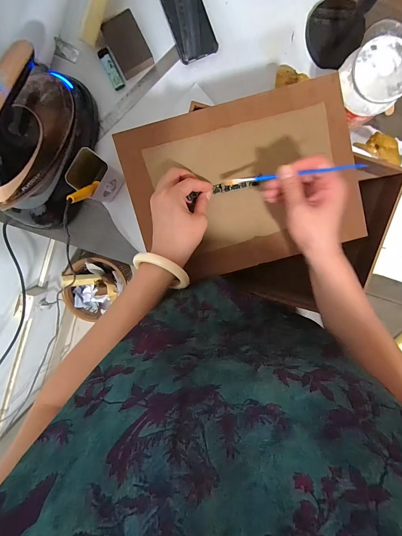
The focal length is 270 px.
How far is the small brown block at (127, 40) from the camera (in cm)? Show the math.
Edges: (112, 17), (140, 73)
Real size ≈ 12.9 cm
Apparent size = √((140 − 112)² + (73 − 17)²) = 63 px
Depth = focal length × real size ÷ apparent size = 270 × 12.9 ÷ 63 = 55.3 cm
